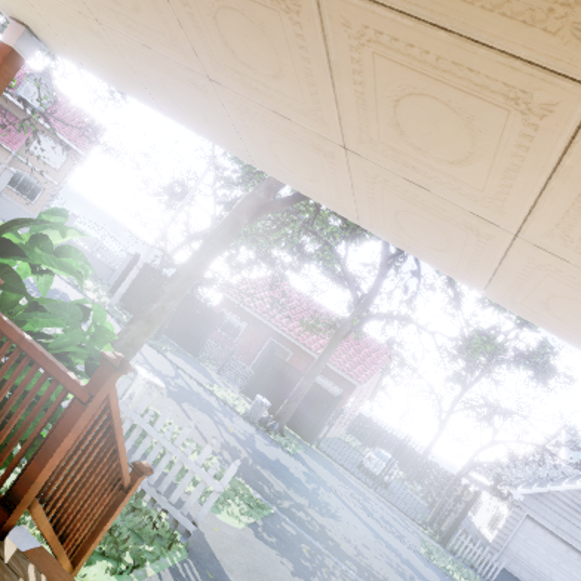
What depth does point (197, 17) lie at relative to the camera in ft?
8.19

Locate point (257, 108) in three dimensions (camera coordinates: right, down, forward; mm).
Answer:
(-203, -1059, 2982)

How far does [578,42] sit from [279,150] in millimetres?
2170

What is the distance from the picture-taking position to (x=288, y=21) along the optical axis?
2066 millimetres

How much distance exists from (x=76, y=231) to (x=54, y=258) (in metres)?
1.43

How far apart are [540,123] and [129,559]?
484cm

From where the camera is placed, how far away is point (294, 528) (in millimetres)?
9054

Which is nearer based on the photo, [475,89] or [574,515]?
[475,89]

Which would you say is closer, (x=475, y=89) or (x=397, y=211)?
(x=475, y=89)

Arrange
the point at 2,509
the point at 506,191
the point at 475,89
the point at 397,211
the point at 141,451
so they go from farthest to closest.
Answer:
the point at 141,451 → the point at 397,211 → the point at 2,509 → the point at 506,191 → the point at 475,89

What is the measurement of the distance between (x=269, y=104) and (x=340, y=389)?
80.5 ft

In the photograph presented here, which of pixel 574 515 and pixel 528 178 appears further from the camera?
pixel 574 515

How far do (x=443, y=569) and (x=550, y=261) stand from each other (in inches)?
625

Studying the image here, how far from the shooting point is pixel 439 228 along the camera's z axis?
2.81 metres

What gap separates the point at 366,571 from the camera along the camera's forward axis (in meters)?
9.40

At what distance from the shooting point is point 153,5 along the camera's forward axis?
106 inches

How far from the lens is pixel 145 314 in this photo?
9.89m

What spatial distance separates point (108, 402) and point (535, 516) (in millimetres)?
22091

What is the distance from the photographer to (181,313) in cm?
2363

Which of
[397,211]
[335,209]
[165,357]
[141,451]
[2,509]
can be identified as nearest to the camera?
[2,509]

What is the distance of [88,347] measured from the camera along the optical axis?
424 cm

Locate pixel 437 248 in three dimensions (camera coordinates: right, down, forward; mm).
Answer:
(928, -245, 3061)

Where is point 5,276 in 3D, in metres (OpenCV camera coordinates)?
(-1.92, -0.08, 3.19)
